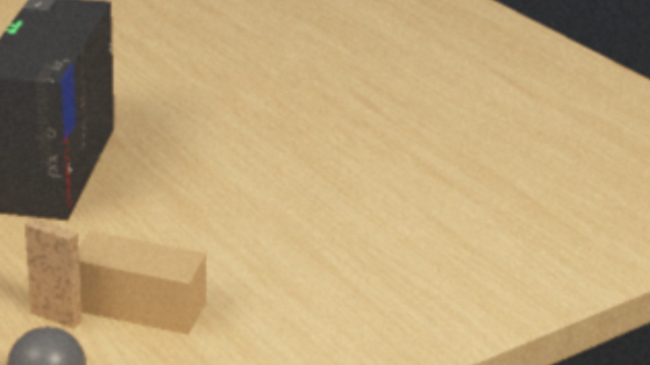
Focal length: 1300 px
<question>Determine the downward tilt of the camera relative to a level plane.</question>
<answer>31 deg</answer>
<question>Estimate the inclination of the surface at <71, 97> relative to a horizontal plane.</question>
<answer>90 deg</answer>
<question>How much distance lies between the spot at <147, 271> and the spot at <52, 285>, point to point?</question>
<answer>0.056m</answer>
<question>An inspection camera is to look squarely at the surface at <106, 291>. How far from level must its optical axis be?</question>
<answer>0 deg</answer>
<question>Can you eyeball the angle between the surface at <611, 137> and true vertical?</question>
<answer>90 deg</answer>
